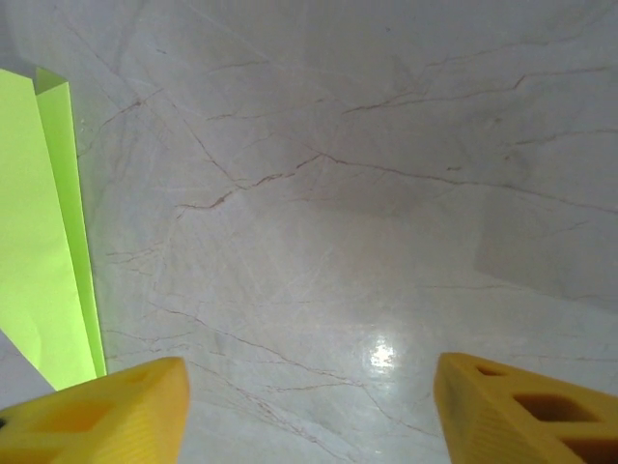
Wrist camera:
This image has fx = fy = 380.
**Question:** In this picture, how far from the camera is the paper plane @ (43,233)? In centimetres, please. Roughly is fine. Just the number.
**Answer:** 17

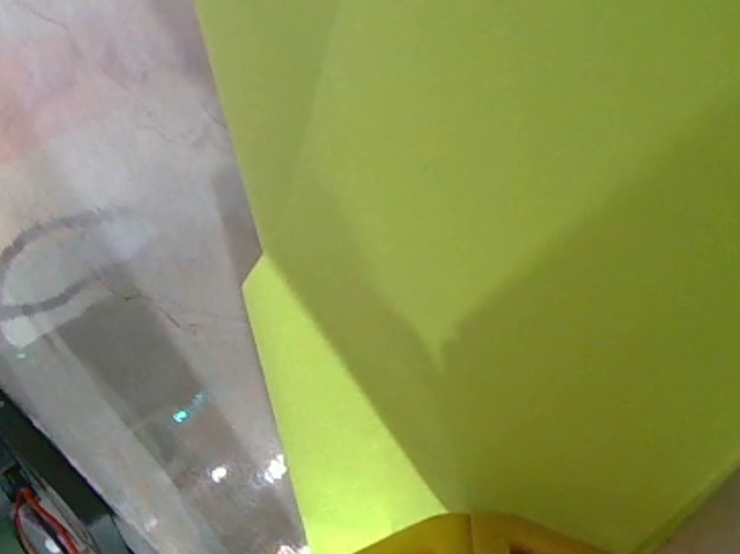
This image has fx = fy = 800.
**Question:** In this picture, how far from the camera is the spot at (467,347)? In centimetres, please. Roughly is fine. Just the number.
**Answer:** 8

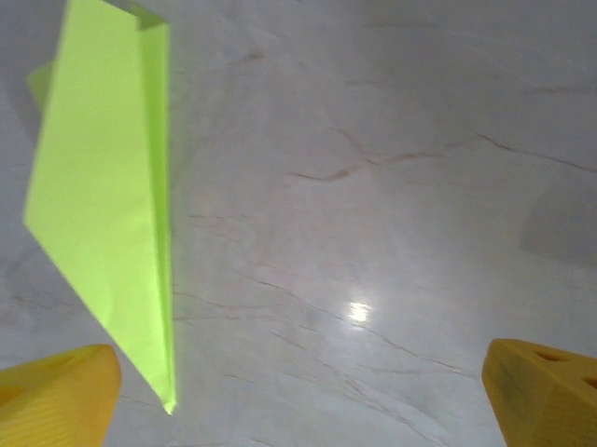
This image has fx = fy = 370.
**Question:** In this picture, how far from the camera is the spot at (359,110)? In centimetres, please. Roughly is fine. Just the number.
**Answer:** 12

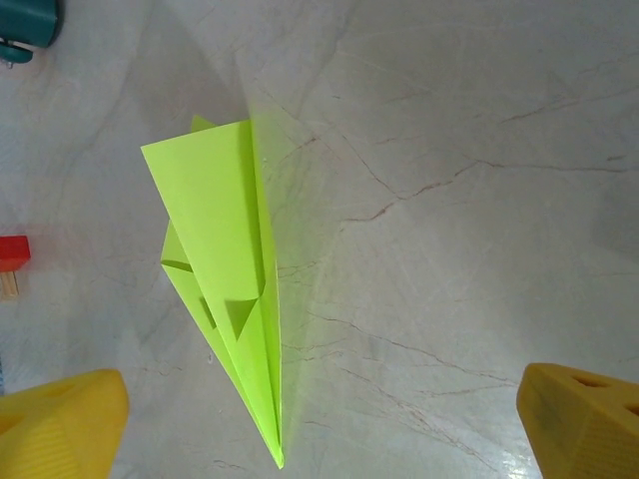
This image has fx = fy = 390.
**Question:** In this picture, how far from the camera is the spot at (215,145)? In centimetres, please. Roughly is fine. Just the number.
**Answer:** 20

